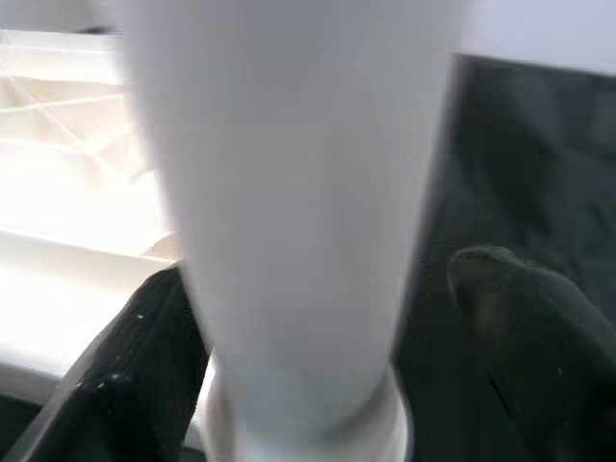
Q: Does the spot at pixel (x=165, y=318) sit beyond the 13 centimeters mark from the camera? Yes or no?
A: No
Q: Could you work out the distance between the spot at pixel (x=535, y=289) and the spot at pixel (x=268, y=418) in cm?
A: 5.6 centimeters
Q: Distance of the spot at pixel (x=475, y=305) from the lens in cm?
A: 8.1 centimeters
